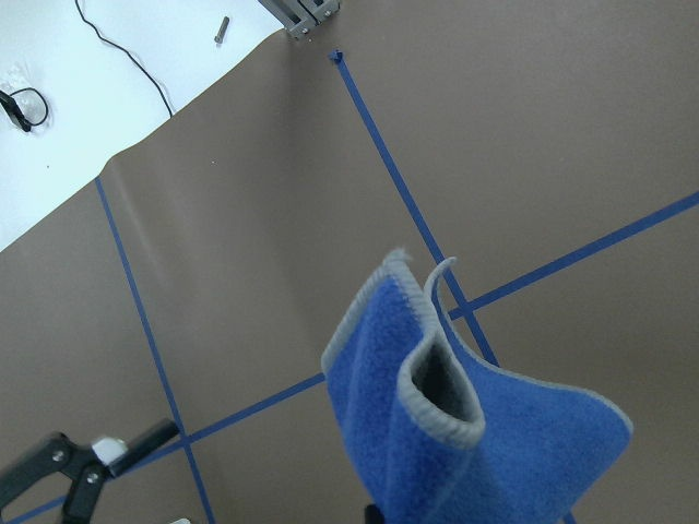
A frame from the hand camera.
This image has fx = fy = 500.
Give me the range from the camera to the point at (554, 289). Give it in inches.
Somewhere near 18.9 in.

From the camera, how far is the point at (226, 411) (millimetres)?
Maybe 625 mm.

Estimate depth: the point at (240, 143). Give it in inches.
About 25.1 in.

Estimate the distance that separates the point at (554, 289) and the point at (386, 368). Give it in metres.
I get 0.364 m.

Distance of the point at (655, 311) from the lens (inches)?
Roughly 17.5 in from the viewpoint.

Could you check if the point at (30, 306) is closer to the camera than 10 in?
no

